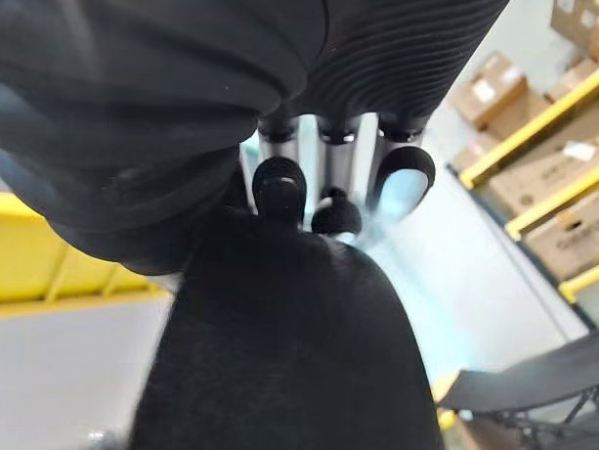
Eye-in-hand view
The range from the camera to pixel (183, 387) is 5.4 cm.
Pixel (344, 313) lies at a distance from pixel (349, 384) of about 1.5 cm.
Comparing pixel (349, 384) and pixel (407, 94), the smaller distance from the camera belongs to pixel (349, 384).
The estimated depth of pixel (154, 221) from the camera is 6.6 cm.
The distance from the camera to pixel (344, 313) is 6.9 cm.
